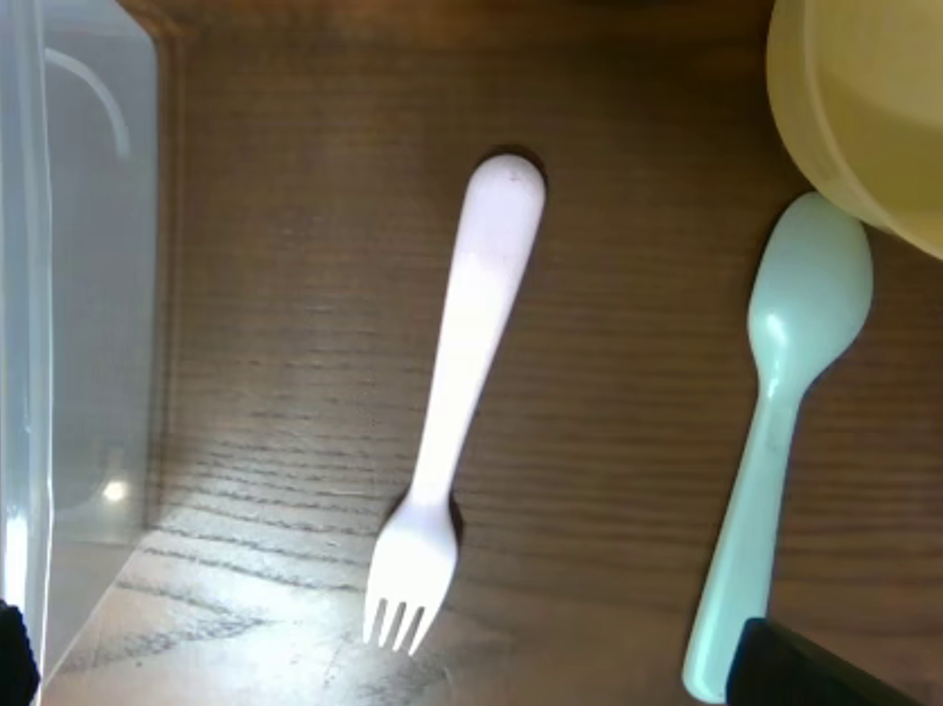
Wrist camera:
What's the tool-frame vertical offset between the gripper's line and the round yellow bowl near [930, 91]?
Around 6.6 cm up, I think.
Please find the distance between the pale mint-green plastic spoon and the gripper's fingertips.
My estimate: 17.5 cm.
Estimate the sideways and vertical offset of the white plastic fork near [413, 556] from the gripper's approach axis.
It's 1.3 cm to the right and 6.6 cm down.
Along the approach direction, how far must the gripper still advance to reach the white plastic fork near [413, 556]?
11.4 cm or so.
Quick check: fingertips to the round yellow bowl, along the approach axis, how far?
Approximately 14.3 cm.
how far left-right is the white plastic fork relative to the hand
Around 1.3 cm to the right.
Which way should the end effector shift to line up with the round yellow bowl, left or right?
The round yellow bowl? right.
